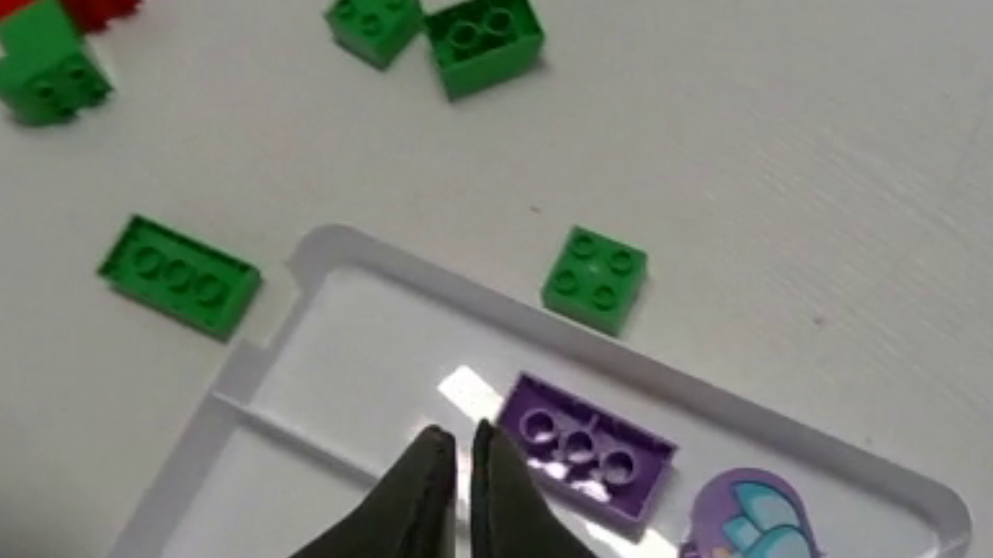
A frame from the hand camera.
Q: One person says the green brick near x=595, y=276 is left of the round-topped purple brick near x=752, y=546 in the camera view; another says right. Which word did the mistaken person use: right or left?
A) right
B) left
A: A)
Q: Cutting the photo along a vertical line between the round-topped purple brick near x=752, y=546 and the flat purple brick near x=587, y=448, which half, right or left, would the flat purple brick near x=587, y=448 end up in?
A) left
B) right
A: A)
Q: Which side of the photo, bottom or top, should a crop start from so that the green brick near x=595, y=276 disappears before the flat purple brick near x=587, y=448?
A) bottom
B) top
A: B)
